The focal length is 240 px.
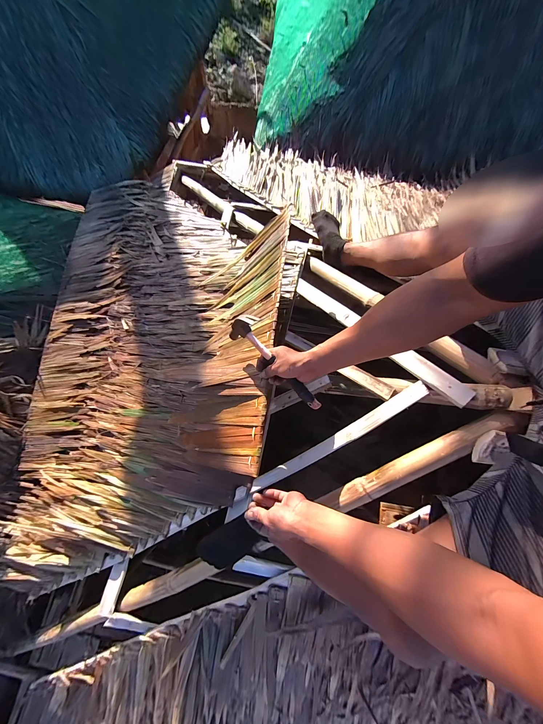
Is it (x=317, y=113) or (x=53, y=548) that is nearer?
(x=53, y=548)

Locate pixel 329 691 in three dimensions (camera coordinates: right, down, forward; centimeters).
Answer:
(17.1, 98.0, 72.7)

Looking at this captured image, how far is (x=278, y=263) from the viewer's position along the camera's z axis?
0.66 m

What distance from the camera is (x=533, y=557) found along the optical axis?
0.962 ft

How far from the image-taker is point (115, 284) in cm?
141.9

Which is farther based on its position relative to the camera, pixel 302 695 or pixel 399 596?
pixel 302 695

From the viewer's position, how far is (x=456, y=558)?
0.27 metres

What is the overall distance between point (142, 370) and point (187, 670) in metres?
1.03

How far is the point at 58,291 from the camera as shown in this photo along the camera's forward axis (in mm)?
1558

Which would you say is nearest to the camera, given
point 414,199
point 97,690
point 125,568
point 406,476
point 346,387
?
point 406,476

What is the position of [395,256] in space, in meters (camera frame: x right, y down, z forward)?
(0.327, -0.278, 0.643)

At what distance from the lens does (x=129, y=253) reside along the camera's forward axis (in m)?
1.42

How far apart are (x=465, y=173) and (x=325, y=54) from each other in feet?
4.46

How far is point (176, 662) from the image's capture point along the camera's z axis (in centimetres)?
75.6

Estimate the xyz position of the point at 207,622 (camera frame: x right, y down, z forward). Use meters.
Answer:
(-0.191, 0.777, 0.728)

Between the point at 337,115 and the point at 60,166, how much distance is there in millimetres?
2201

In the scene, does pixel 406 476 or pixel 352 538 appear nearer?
pixel 352 538

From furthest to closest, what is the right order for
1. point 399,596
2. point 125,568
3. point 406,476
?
point 125,568 → point 406,476 → point 399,596

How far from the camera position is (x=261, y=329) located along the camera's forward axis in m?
0.61

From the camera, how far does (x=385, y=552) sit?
0.974 ft

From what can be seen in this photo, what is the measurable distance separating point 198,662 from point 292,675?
0.928ft

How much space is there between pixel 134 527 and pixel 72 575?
43.2 centimetres

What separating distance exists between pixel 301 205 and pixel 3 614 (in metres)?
2.38
